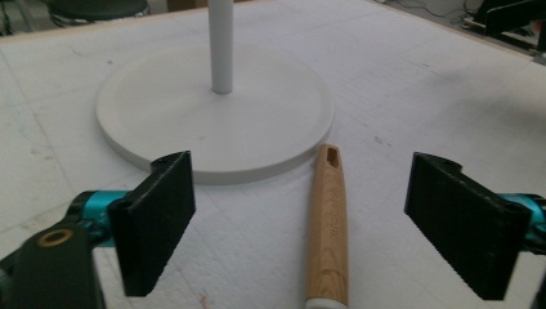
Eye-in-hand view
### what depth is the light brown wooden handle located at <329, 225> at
approximately 6.3 inches

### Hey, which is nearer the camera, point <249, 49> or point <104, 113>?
point <104, 113>

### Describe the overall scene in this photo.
A robot gripper's dark fingers with teal parts frame a worn, whitish tabletop. Between them lies a wooden handle, and behind it stands a pale round base with an upright pole. Some dark objects and cables are visible in the background beyond the table.

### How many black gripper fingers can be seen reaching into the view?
Two

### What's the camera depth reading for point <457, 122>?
approximately 11.2 inches

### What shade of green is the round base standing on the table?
It isn't green; it's white or light grey.

